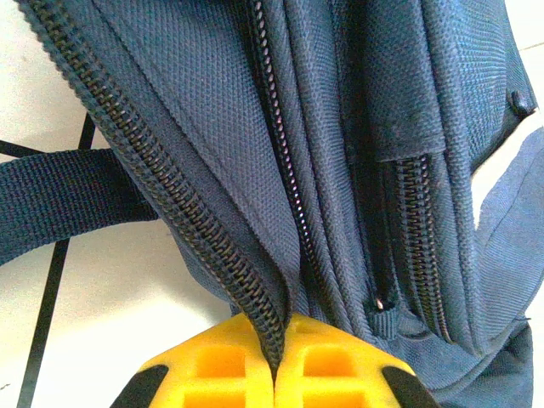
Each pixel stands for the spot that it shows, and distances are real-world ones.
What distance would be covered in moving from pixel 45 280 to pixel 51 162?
0.040 meters

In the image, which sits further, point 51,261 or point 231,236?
point 51,261

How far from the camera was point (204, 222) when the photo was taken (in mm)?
62

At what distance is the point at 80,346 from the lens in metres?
0.115

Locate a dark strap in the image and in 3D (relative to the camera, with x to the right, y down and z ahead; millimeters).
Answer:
(59, 205), at (-63, 0, 100)

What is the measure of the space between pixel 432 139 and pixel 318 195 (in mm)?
26

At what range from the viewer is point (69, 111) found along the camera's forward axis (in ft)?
0.379

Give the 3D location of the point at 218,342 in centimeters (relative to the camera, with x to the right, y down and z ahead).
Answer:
(-1.1, 3.0, 7.3)

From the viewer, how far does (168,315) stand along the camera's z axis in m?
0.138

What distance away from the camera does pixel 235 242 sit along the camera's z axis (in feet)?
0.217

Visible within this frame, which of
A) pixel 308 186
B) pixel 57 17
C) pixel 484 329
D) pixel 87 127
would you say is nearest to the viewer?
pixel 57 17

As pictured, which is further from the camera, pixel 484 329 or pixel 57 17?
pixel 484 329

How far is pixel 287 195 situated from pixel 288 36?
3.2cm

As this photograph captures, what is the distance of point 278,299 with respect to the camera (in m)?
0.070

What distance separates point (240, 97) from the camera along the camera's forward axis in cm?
6.6

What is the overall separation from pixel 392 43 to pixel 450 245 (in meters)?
0.046

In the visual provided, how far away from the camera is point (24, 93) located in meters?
0.106

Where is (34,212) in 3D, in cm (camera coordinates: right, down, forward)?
(-6.8, 0.2, 9.6)
